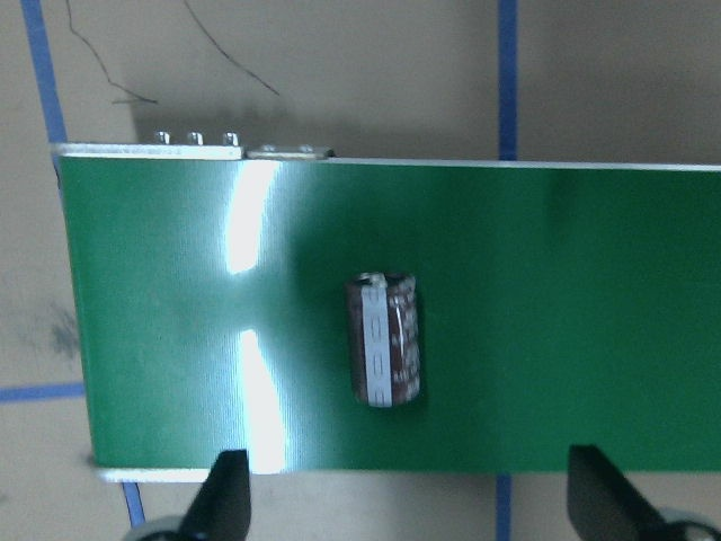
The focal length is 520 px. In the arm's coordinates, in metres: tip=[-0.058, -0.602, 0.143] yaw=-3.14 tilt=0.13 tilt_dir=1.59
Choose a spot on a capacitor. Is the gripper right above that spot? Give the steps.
Capacitor: pixel (381, 299)
Going straight down, the gripper lands at: (391, 368)
Gap right in the image ≈ -0.005 m
Gap up in the image ≈ 0.032 m
Image right, in the arm's axes = (cos(yaw), sin(yaw)) = (cos(-3.14), sin(-3.14)) = (-1.000, -0.002)
Image up, in the arm's axes = (-sin(yaw), cos(yaw)) = (0.002, -1.000)
Move = gap right × image right + gap up × image up = -0.005 × (-1.000, -0.002) + 0.032 × (0.002, -1.000) = (0.005, -0.032) m
New position = tip + move = (-0.058, -0.602) + (0.005, -0.032) = (-0.053, -0.634) m
Length of the move = √(0.005² + (-0.032)²) = 0.032 m
Lined up (within 0.02 m)? 0.032 ≥ 0.02, so no
